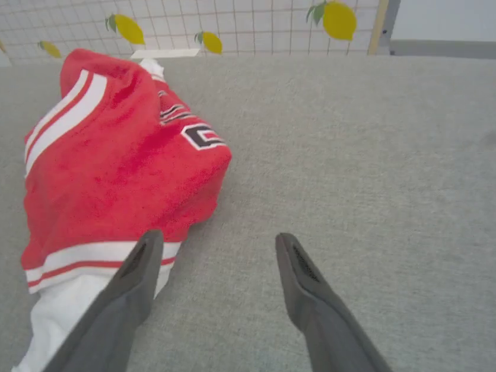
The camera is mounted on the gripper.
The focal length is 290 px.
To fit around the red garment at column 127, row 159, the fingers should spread 126 millimetres.
